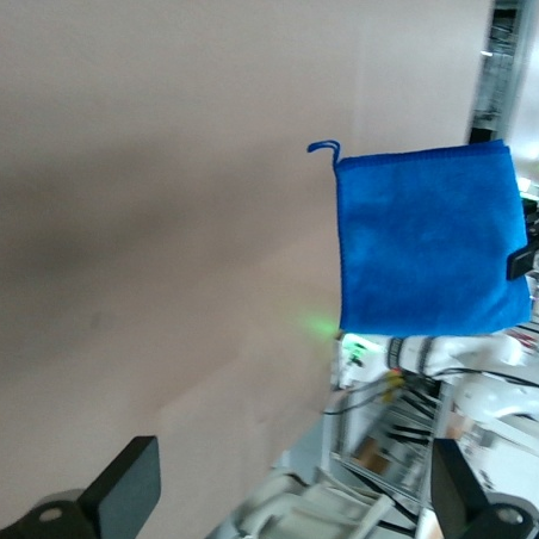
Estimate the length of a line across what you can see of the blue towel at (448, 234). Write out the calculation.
Real size ≈ 15.2 cm
Edges: (340, 242), (524, 229)
Size in pixels = sqrt((524 - 340)^2 + (242 - 229)^2) = 184 px
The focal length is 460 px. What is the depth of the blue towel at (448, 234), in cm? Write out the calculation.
Distance from the camera = focal length * real size / size in pixels = 460 * 15.2 / 184 = 38.0 cm
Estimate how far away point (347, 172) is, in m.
0.39
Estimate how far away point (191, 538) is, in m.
0.81
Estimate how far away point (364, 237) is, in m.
0.39
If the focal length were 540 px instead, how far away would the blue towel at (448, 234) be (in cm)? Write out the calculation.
Distance from the camera = focal length * real size / size in pixels = 540 * 15.2 / 184 = 44.6 cm
